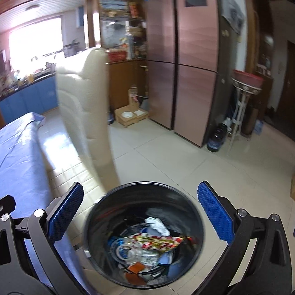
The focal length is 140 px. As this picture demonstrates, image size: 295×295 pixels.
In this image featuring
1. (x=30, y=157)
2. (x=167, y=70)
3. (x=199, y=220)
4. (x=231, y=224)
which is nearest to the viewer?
(x=231, y=224)

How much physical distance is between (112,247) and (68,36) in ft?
12.887

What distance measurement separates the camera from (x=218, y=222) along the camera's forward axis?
0.230 ft

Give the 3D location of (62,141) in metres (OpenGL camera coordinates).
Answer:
(-1.124, 0.075, -1.625)

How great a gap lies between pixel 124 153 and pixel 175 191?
1.155 m

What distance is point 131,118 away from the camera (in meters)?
1.763

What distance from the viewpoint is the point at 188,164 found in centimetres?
125.9

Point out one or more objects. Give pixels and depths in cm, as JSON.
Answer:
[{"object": "trash", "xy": [154, 243], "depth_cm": 31.5}, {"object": "black bin", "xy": [144, 188], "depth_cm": 29.7}, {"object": "tiled floor", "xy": [186, 159], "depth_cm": 132.0}]

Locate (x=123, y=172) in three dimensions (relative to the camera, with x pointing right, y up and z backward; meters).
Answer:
(-0.207, -0.217, -1.208)

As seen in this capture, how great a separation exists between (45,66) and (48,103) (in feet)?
3.121

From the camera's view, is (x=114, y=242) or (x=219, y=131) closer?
(x=114, y=242)

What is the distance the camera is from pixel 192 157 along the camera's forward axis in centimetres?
133.7

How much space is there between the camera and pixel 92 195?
0.528m

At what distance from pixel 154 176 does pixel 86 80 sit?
1032mm

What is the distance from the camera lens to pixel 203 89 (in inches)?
42.59

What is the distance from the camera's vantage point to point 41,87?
6.890ft

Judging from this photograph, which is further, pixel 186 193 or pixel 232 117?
pixel 232 117

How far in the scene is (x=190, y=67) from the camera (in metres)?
1.063
